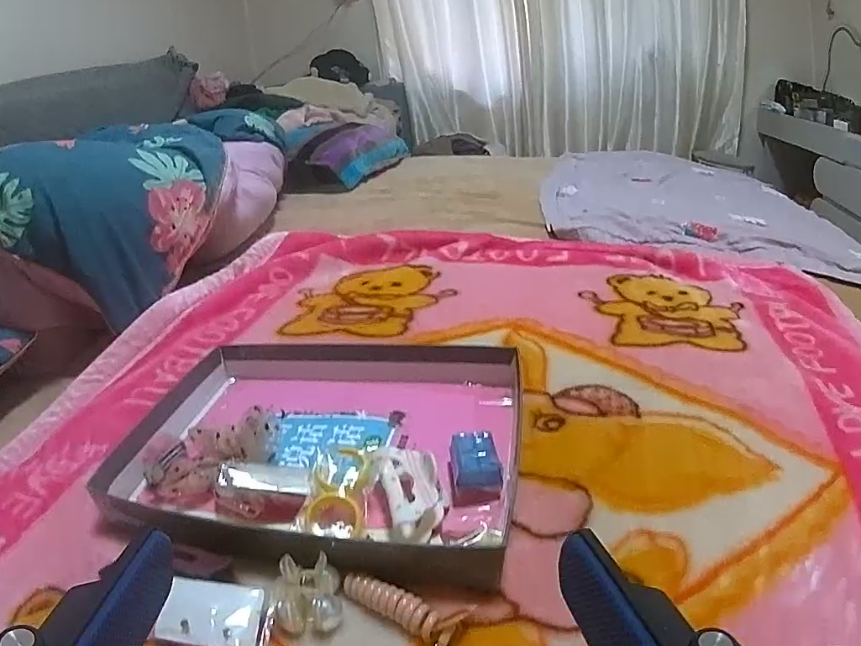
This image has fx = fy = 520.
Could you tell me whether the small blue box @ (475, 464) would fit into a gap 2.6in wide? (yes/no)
yes
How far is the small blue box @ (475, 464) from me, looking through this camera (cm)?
33.1
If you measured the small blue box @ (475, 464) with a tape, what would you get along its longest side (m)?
0.049
